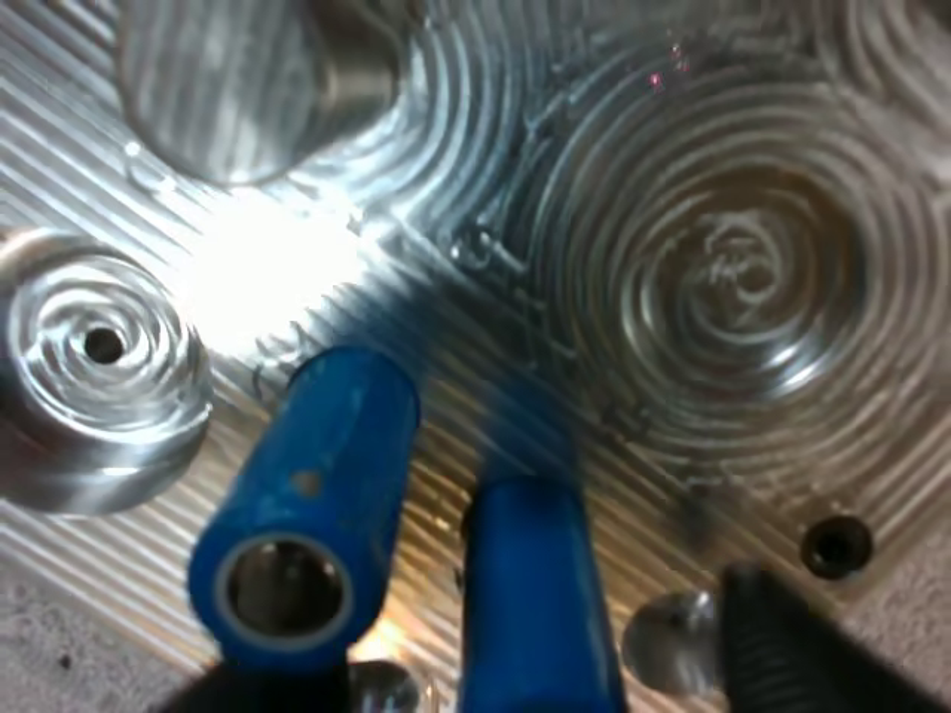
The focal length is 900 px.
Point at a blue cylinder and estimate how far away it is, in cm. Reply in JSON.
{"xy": [289, 572], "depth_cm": 8.4}
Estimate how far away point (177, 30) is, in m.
0.069
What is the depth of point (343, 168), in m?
0.111
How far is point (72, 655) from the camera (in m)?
0.198
